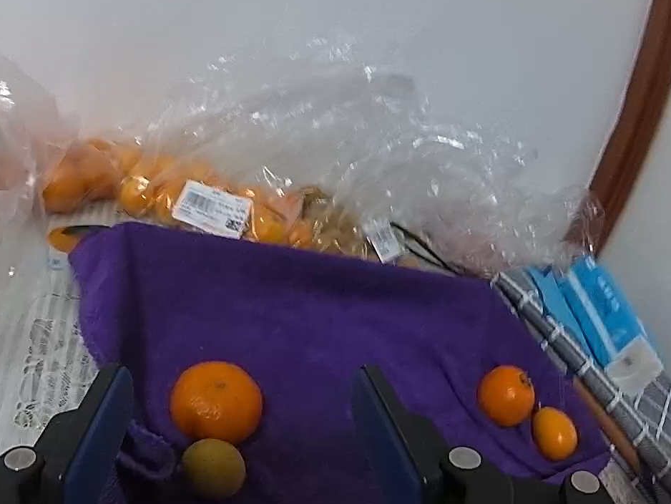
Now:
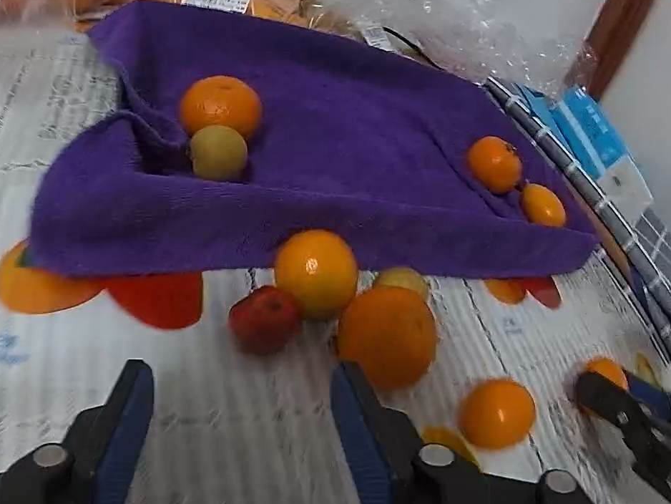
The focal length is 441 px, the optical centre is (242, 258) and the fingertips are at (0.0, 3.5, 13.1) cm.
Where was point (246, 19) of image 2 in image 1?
[244, 246]
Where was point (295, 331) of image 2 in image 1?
out of view
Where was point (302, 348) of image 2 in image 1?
out of view
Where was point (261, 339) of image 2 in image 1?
out of view
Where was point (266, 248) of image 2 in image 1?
out of view
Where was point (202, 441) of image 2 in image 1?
out of view
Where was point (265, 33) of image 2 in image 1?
[265, 260]
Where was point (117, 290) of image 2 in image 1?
out of view
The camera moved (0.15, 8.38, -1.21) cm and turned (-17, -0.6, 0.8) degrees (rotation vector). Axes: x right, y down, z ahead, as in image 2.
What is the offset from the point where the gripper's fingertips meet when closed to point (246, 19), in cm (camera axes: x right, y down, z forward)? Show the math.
In image 1: (244, 246)
Lens distortion: too large to triangulate
Depth: about 29.4 cm
Right of the camera: about 0.3 cm
Down from the camera: about -17.8 cm
Offset = (right, down, depth) - fingertips = (0.3, -17.8, 29.4) - (0.0, 3.5, 13.1) = (0.3, -21.3, 16.3) cm
Would closing now pinch that exact spot? no
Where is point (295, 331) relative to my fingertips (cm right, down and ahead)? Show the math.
In image 1: out of view, so can't triangulate
Depth: about 15.6 cm
Right of the camera = (x - centre x) * depth / focal length = (295 - 242) * 15.6 / 441 = 1.9 cm
Down from the camera = (y - centre y) * depth / focal length = (331 - 258) * 15.6 / 441 = 2.6 cm
Offset = (right, down, depth) - fingertips = (1.9, 2.6, 15.6) - (0.0, 3.5, 13.1) = (1.9, -0.9, 2.5) cm
Would closing now pinch that exact spot? no
